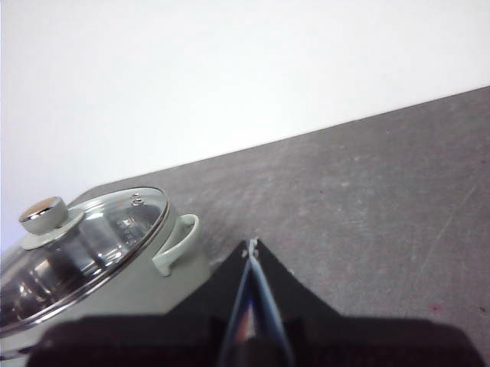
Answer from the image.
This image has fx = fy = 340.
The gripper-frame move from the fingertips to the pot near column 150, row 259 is 10 centimetres left, 12 centimetres down and 17 centimetres forward.
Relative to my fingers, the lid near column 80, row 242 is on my left.
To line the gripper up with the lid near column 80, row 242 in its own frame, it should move 22 centimetres left and 17 centimetres down.
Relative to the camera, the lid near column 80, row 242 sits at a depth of 46 centimetres.
